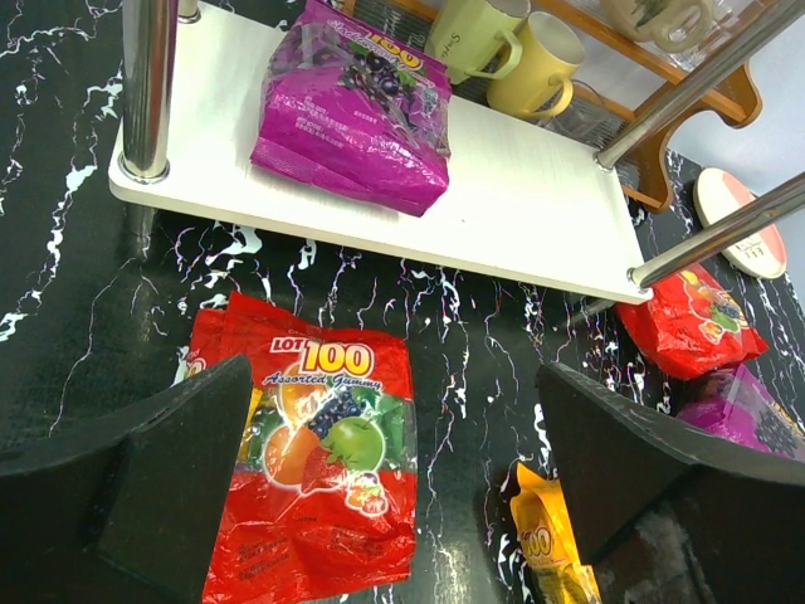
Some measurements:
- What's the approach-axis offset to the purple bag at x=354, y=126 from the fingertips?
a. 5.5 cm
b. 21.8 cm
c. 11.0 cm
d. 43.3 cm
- b
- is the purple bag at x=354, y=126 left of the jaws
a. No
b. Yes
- b
